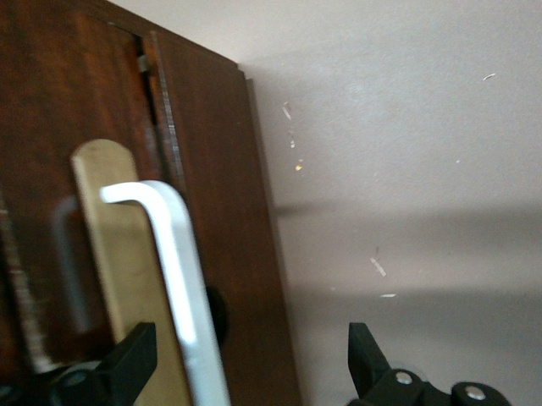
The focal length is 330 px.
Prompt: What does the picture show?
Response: A close view of a dark brown wooden door or cabinet with a silver handle on a tan backing, beside a scuffed pale wall, with black gripper parts at the bottom.

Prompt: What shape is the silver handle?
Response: A long bar with a bent top

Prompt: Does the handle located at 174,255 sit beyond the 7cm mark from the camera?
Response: Yes.

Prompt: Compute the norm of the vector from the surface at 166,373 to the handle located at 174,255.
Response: 5.6cm.

